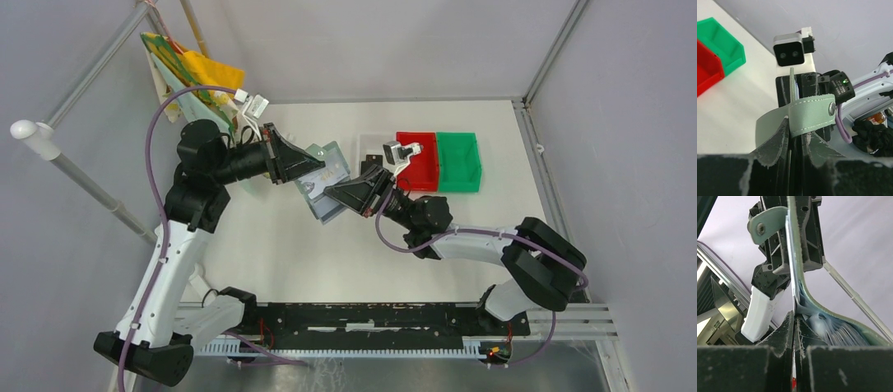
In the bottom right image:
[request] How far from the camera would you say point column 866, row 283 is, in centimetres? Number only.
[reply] 63.6
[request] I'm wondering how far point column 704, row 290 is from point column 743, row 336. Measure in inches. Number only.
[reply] 151.2
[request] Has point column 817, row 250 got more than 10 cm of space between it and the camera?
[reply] Yes
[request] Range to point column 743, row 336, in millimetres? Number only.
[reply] 465
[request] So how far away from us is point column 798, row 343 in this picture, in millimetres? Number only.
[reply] 81
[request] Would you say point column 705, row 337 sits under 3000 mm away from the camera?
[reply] No
